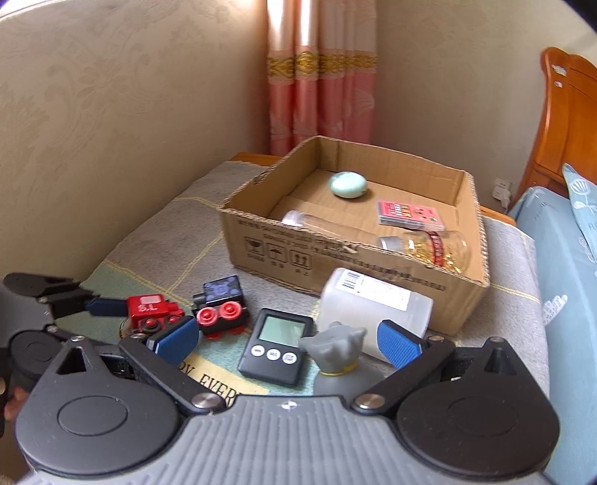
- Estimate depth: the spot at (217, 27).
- approx. 37.8 centimeters
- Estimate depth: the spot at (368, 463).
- approx. 3.8 centimeters
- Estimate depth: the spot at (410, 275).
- approx. 20.7 centimeters
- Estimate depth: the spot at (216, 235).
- approx. 35.0 centimeters
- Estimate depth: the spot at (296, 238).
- approx. 23.6 centimeters
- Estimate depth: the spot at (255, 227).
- approx. 24.8 centimeters
